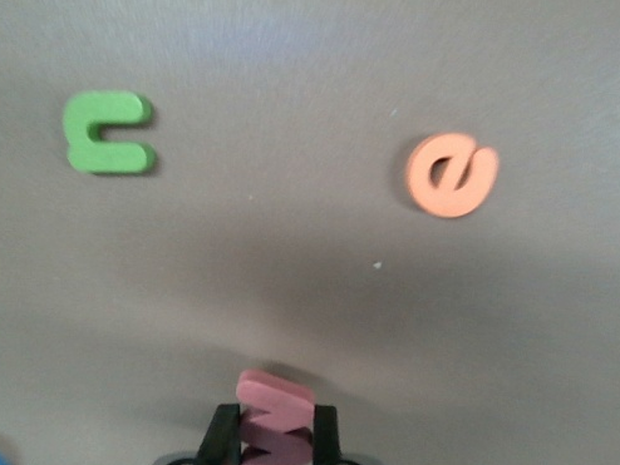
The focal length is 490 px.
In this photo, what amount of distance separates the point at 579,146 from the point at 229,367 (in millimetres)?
137

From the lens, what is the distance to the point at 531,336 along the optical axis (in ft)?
0.55

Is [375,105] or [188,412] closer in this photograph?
[375,105]

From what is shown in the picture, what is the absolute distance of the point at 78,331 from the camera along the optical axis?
166 mm

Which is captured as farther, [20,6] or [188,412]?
[188,412]

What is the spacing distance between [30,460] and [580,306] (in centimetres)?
20.8

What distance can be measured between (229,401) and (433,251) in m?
0.09

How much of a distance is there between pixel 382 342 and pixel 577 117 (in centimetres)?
9.6

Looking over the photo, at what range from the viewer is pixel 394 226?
159mm

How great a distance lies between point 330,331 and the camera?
0.547 feet

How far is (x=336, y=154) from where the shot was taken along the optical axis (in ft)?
0.51

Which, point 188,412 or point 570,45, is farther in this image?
point 188,412

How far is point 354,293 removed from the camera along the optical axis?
16.4 centimetres

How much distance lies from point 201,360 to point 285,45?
107 mm

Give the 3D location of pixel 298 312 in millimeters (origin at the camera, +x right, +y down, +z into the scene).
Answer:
(-4, 28, 165)

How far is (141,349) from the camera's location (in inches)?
6.59

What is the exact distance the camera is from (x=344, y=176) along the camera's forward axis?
15.6 centimetres

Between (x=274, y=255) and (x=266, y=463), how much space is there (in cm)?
6.6

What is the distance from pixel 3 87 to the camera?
149 millimetres

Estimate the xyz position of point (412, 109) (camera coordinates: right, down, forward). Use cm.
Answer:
(3.2, -3.8, 15.2)

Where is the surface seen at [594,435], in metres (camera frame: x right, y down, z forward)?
(0.107, 0.076, 0.176)
